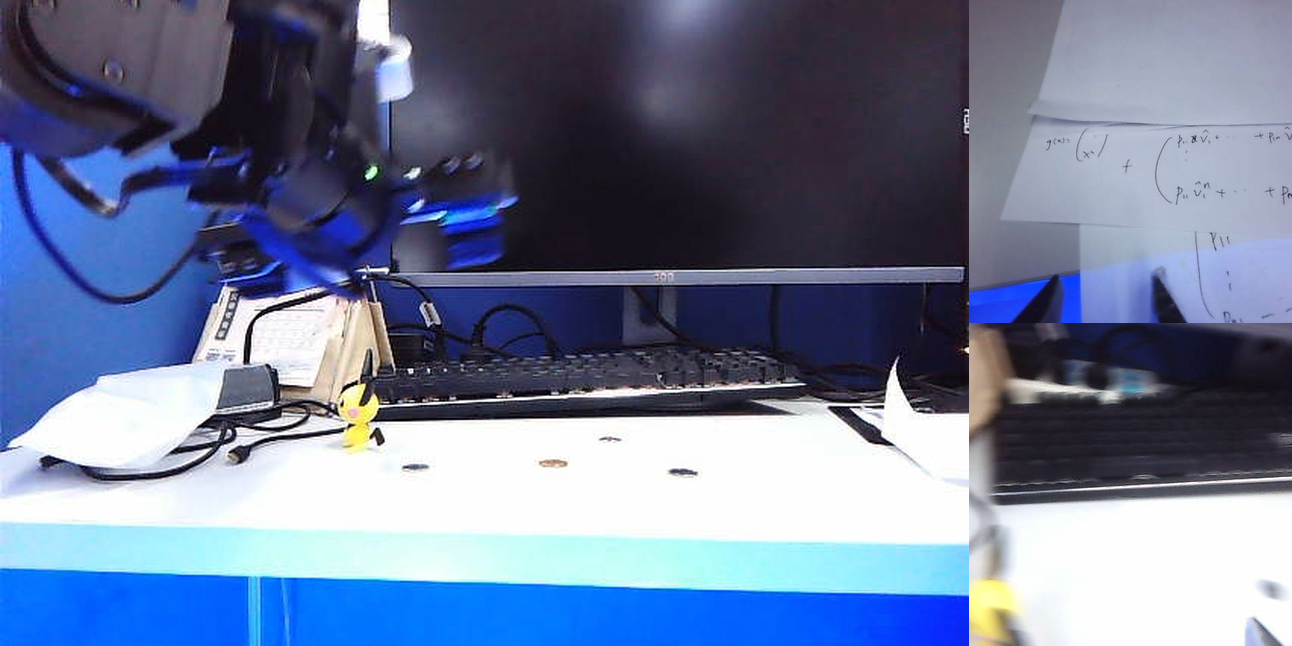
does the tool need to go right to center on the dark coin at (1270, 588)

Yep

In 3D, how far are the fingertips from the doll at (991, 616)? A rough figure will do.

~13 cm

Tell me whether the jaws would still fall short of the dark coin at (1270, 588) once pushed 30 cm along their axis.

Nope

